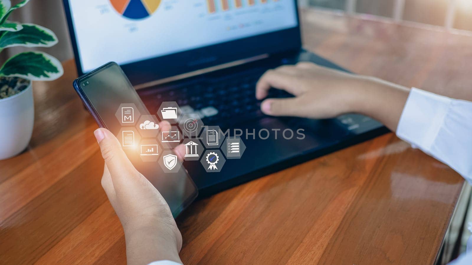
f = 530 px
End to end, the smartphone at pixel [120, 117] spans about 17.8 centimeters.
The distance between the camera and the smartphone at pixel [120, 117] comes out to 56.8 centimeters.
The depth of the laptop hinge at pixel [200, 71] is 79.5 centimeters.
